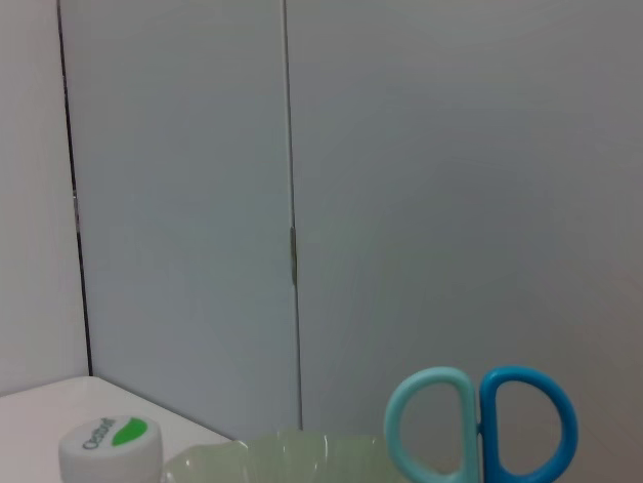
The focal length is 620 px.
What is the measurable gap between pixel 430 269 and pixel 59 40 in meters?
0.58

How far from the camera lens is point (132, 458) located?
0.634 feet

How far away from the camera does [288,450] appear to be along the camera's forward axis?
0.47m

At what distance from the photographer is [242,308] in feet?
1.85

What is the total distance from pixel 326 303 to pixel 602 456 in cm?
21.9

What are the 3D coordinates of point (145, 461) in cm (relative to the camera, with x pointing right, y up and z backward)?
(-5.5, -6.9, -19.6)

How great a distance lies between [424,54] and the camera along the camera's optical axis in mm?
397

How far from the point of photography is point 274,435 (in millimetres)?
482

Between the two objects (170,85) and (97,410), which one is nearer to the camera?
(170,85)

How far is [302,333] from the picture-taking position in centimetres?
51.2

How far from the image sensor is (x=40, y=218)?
761mm

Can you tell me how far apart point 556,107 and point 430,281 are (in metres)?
0.14

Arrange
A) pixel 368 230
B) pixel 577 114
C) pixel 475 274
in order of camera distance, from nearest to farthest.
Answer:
pixel 577 114
pixel 475 274
pixel 368 230

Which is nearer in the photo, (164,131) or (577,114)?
(577,114)

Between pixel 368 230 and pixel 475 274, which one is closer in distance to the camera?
pixel 475 274

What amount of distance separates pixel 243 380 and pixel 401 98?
305 mm

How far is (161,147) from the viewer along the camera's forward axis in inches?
24.63

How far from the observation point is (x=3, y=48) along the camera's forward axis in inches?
28.26

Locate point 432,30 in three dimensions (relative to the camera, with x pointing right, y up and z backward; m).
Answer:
(0.070, 0.132, -0.390)

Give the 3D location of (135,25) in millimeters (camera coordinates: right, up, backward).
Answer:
(-186, 217, -631)

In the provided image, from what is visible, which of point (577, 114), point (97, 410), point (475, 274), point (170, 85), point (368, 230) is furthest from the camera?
point (97, 410)

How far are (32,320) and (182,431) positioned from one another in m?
0.27

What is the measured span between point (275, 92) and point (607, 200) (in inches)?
10.60
